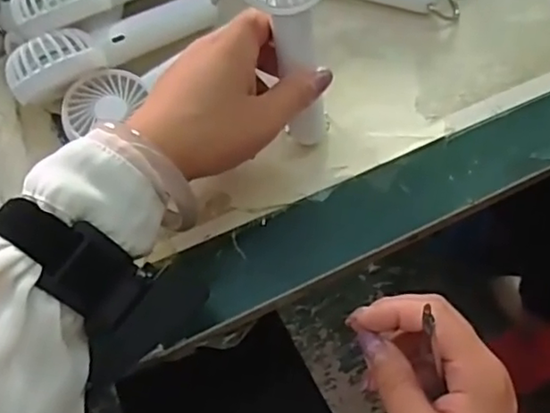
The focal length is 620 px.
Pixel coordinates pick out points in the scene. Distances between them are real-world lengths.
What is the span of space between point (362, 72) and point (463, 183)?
0.11 meters

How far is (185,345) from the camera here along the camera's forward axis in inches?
14.57

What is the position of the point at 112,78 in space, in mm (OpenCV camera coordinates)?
(-103, -81, 408)

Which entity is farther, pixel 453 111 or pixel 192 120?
pixel 453 111

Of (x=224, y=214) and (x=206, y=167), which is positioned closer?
(x=206, y=167)

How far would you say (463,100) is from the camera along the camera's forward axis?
43.0 centimetres

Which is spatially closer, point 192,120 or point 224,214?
point 192,120

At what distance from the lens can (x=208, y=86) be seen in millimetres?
328

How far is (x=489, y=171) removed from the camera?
409 mm

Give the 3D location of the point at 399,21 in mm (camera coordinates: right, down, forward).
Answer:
(92, -135, 456)

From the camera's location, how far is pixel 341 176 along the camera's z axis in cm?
40.8

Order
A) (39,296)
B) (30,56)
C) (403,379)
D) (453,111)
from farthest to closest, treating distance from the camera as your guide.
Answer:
(453,111) > (30,56) > (403,379) > (39,296)

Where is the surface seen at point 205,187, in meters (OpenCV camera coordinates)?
(-0.044, -0.012, 0.404)

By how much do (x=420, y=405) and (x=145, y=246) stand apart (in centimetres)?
15.7

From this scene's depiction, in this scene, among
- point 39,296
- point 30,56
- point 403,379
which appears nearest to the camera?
point 39,296

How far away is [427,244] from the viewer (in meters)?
1.12

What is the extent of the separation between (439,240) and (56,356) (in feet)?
3.02

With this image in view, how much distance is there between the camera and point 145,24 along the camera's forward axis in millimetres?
425

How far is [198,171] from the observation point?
1.076 feet

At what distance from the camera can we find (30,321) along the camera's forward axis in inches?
10.67

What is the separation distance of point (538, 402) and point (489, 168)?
2.480 feet

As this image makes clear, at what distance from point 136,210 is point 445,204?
20.1 centimetres
